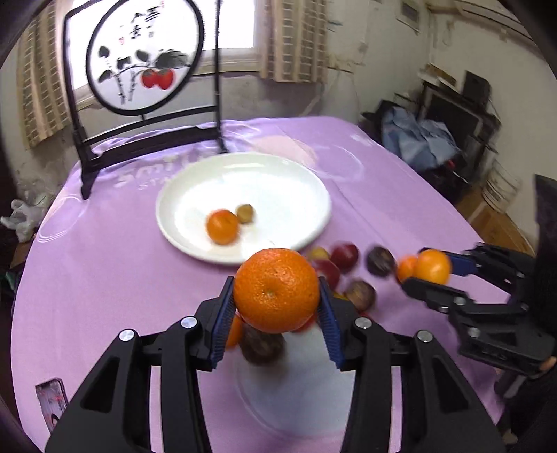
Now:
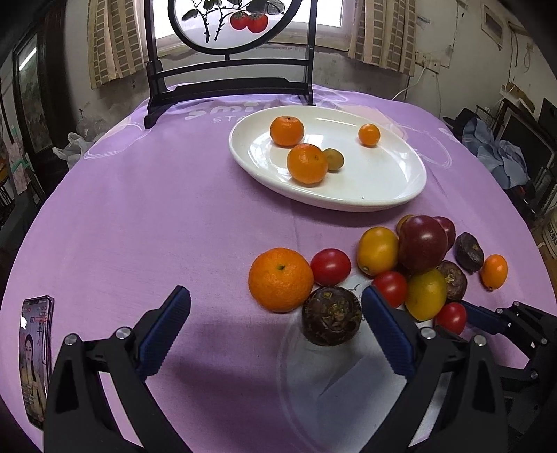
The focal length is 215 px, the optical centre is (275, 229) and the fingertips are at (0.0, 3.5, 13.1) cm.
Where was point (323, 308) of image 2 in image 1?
[253, 342]
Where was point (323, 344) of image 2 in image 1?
[261, 364]
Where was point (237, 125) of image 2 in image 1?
[161, 199]
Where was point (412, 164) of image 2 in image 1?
[316, 195]
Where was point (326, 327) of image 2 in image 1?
[259, 353]
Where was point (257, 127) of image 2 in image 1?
[178, 195]
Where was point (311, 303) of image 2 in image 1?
[246, 340]
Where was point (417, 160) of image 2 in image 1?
[321, 188]
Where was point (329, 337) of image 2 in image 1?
[264, 359]
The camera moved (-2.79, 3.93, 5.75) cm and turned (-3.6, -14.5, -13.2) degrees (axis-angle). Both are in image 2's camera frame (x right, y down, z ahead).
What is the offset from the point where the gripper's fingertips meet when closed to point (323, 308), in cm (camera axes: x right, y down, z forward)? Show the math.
Match in image 1: (253, 342)
Lens distortion: too large to triangulate
Depth ~ 12.8 cm
Right of the camera ~ 3.1 cm
Down from the camera ~ 5.0 cm
From the fingertips = (right, down, depth) - fingertips = (3.1, 5.0, 12.8) - (0.0, 3.5, 13.1) = (3.1, 1.5, -0.3) cm
Would the fingertips close on that exact spot? maybe
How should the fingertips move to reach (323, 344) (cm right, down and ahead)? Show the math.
Match in image 1: (261, 364)
Lens distortion: too large to triangulate
Depth ~ 12.3 cm
Right of the camera ~ 3.1 cm
Down from the camera ~ 7.4 cm
From the fingertips = (right, down, depth) - fingertips = (3.1, 7.4, 12.3) - (0.0, 3.5, 13.1) = (3.1, 3.9, -0.8) cm
Would the fingertips close on that exact spot? no
